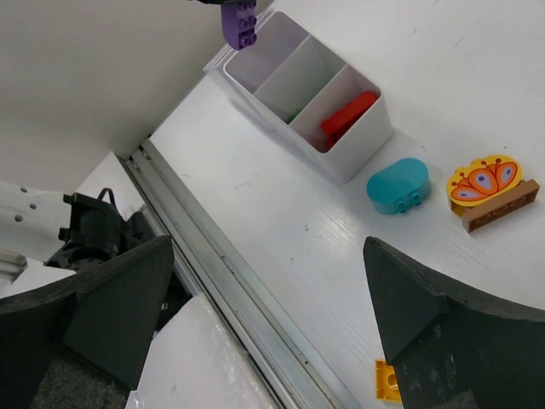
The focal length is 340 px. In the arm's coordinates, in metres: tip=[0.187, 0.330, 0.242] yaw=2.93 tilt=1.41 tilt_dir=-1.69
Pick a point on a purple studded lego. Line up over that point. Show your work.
Purple studded lego: pixel (239, 20)
Where the gripper would land: (384, 323)
Gap right in the picture ≈ -0.052 m
Gap up in the picture ≈ 0.242 m
Picture right, in the arm's axes = (cos(yaw), sin(yaw)) = (cos(2.93), sin(2.93)) = (-0.978, 0.210)
Picture up, in the arm's axes = (-sin(yaw), cos(yaw)) = (-0.210, -0.978)
Move = gap right × picture right + gap up × picture up = -0.052 × (-0.978, 0.210) + 0.242 × (-0.210, -0.978) = (0.000, -0.248) m
Goal = tip + move = (0.187, 0.330) + (0.000, -0.248) = (0.187, 0.082) m
Distance to move = √(0.000² + (-0.248)²) = 0.248 m
Lined up before moving (within 0.02 m)? 0.248 ≥ 0.02, so no
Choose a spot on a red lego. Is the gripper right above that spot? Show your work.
Red lego: pixel (335, 125)
Where the gripper would land: (384, 323)
Gap right in the picture ≈ -0.006 m
Gap up in the picture ≈ 0.190 m
Picture right, in the arm's axes = (cos(yaw), sin(yaw)) = (cos(2.93), sin(2.93)) = (-0.978, 0.210)
Picture up, in the arm's axes = (-sin(yaw), cos(yaw)) = (-0.210, -0.978)
Move = gap right × picture right + gap up × picture up = -0.006 × (-0.978, 0.210) + 0.190 × (-0.210, -0.978) = (-0.034, -0.187) m
Goal = tip + move = (0.187, 0.330) + (-0.034, -0.187) = (0.153, 0.143) m
Distance to move = √((-0.034)² + (-0.187)²) = 0.190 m
Lined up (within 0.02 m)? 0.190 ≥ 0.02, so no
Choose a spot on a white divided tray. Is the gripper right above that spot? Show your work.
White divided tray: pixel (288, 81)
Where the gripper would land: (384, 323)
Gap right in the picture ≈ -0.048 m
Gap up in the picture ≈ 0.252 m
Picture right, in the arm's axes = (cos(yaw), sin(yaw)) = (cos(2.93), sin(2.93)) = (-0.978, 0.210)
Picture up, in the arm's axes = (-sin(yaw), cos(yaw)) = (-0.210, -0.978)
Move = gap right × picture right + gap up × picture up = -0.048 × (-0.978, 0.210) + 0.252 × (-0.210, -0.978) = (-0.006, -0.257) m
Goal = tip + move = (0.187, 0.330) + (-0.006, -0.257) = (0.181, 0.073) m
Distance to move = √((-0.006)² + (-0.257)²) = 0.257 m
Lined up (within 0.02 m)? 0.257 ≥ 0.02, so no
